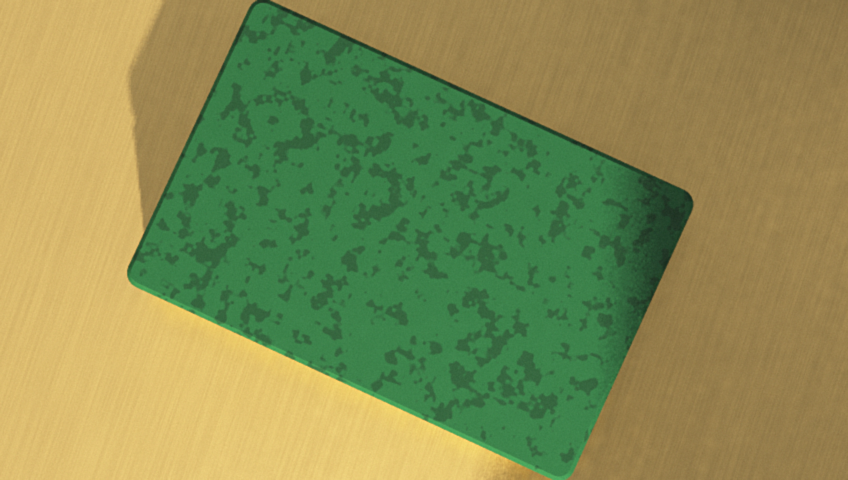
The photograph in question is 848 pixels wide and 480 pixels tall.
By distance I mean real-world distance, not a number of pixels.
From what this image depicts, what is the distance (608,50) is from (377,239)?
7.4 cm

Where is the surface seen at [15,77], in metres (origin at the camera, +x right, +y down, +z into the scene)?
(-0.093, -0.037, 0.400)

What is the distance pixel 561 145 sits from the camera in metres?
0.369

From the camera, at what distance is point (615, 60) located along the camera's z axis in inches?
15.73

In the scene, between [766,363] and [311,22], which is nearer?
[311,22]

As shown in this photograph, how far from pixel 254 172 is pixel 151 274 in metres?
0.030

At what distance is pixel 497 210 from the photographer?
0.369 m

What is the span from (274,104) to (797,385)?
5.24 inches

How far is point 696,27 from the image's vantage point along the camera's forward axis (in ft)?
1.312

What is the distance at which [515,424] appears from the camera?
0.367 m

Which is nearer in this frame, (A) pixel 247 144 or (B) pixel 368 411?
(A) pixel 247 144

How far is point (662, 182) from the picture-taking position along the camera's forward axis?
0.369 metres

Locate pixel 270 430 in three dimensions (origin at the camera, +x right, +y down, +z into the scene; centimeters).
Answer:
(-3.4, 4.3, 39.6)

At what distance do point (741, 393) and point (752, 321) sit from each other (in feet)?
0.054

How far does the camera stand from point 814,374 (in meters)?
0.396

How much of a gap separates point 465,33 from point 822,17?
8.1cm

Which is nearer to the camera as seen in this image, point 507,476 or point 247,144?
point 247,144

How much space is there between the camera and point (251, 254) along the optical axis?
36.8 centimetres

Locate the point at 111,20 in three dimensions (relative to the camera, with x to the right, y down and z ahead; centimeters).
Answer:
(-7.1, -5.0, 40.0)

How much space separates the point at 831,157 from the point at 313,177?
11.9cm

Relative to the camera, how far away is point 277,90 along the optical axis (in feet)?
1.213
